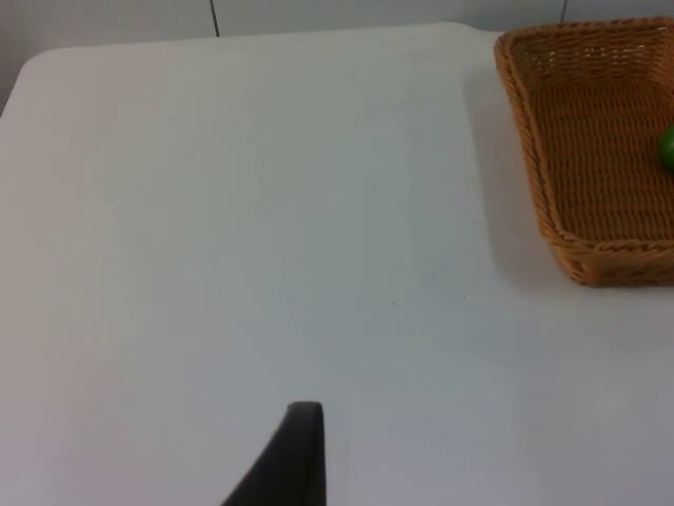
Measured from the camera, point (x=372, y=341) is 18.8 in away.
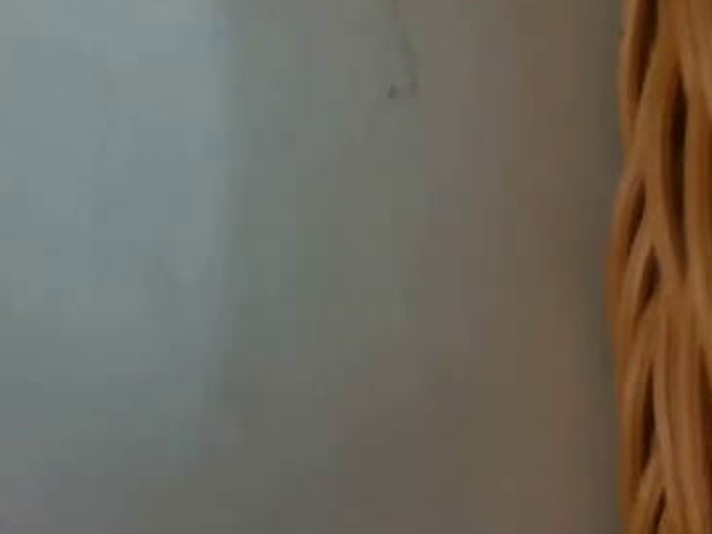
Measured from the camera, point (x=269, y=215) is 5.3 in away.
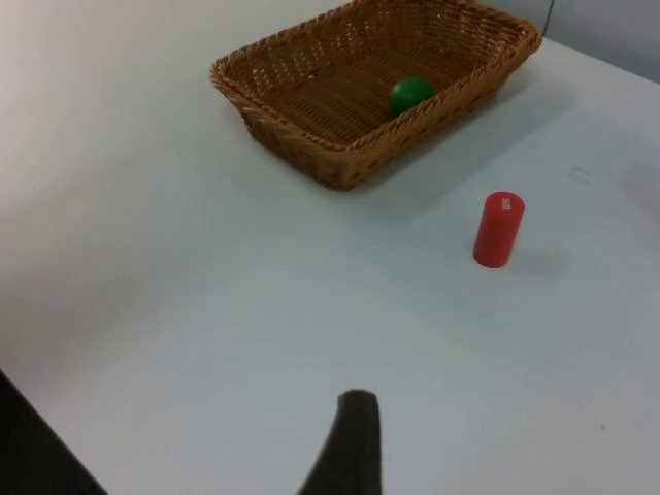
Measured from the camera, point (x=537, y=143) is 24.5 in away.
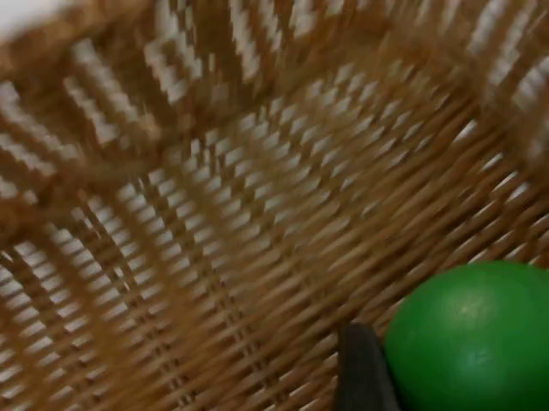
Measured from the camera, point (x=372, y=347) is 4.0 in away.
